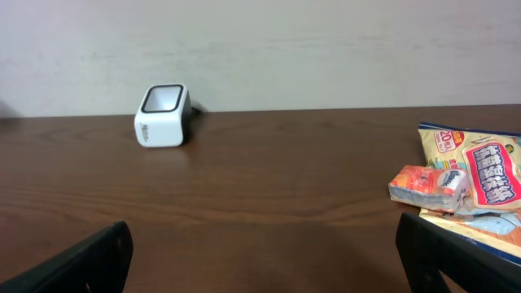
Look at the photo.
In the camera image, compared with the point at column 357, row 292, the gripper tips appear higher.
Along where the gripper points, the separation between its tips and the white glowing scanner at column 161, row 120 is 14.1 inches.
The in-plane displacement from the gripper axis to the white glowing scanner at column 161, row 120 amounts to 6.6 inches to the left and 3.1 inches down.
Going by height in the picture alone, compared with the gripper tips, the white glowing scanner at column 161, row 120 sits higher.
